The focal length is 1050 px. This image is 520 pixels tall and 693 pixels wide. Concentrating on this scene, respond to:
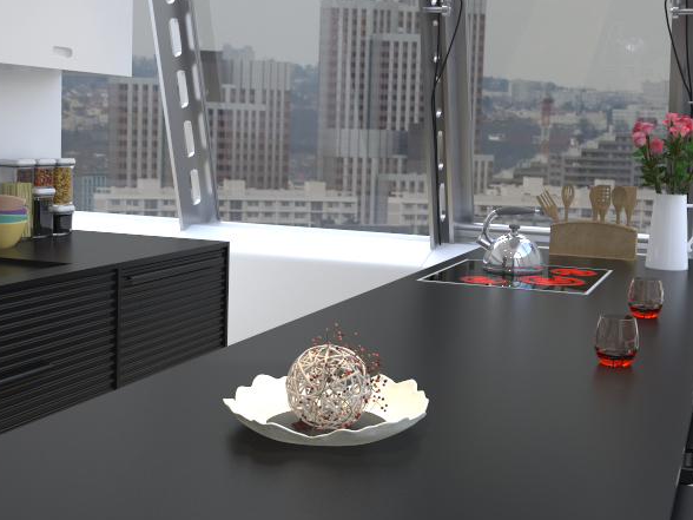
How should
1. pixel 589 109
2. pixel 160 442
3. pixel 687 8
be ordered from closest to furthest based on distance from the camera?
pixel 160 442 < pixel 687 8 < pixel 589 109

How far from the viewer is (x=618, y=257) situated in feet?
13.7

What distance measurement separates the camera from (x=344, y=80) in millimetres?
5794

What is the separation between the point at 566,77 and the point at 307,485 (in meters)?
4.23

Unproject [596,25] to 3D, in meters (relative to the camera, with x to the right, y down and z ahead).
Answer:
(1.26, -1.19, 5.17)

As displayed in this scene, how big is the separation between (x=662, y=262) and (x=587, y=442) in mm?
2340

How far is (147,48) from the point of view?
6176 millimetres

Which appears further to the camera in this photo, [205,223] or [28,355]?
[205,223]

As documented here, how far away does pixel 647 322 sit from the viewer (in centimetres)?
277

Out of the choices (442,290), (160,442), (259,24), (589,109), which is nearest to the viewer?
(160,442)

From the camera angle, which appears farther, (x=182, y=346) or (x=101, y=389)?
(x=182, y=346)

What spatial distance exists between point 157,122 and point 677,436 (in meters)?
5.05

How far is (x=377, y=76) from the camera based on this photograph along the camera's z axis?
5710 millimetres

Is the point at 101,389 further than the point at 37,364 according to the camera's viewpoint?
Yes

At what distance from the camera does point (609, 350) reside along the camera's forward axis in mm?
2217

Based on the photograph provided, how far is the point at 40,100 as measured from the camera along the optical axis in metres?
4.48

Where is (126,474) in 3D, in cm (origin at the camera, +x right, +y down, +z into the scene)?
(-30, 30, 150)

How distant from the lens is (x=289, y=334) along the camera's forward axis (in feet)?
8.20

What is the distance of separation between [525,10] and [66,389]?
10.1ft

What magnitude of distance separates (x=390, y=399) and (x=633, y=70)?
380 centimetres

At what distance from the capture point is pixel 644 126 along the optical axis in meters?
3.85

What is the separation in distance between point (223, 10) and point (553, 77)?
6.24 feet

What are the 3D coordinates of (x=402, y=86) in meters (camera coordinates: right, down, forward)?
(0.31, -0.95, 5.68)
